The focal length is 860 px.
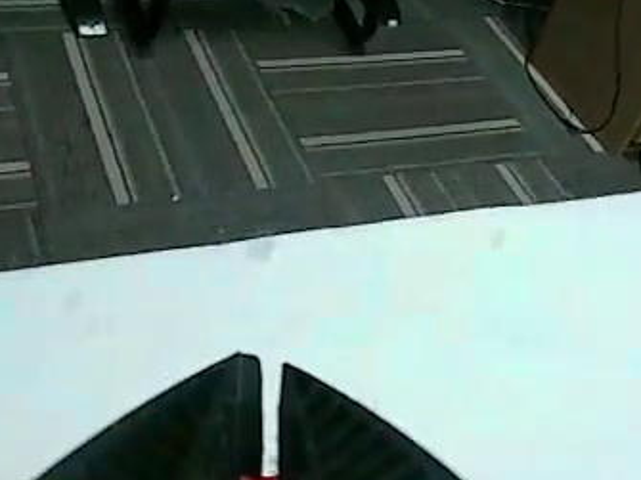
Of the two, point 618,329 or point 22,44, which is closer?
point 618,329

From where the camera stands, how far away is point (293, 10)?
1748 mm

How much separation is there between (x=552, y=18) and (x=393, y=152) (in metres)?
0.49

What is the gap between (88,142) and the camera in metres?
1.44

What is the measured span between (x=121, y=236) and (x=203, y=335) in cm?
101.5

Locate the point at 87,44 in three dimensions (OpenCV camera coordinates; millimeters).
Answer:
(-437, -366, 1622)

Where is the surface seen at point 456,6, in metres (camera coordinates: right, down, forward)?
(0.298, -0.513, 1.913)

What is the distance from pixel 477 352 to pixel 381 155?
1.20 m

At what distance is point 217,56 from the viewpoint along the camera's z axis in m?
1.65

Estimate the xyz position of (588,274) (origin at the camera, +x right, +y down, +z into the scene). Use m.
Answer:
(0.119, 0.015, 0.386)

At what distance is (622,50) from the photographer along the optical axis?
1.60 m

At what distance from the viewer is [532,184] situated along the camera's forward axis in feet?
5.08

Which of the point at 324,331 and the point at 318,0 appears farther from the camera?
the point at 318,0

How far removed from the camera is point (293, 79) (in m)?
1.64

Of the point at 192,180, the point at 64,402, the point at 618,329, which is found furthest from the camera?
the point at 192,180

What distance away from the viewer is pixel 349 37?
5.787ft

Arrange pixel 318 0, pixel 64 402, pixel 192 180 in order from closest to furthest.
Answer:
1. pixel 64 402
2. pixel 192 180
3. pixel 318 0

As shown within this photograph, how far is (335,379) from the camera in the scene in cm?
32.6

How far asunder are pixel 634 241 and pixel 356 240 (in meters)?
0.13

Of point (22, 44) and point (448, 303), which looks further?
point (22, 44)

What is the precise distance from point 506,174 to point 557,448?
1.27 meters

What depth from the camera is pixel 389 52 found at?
174.9cm
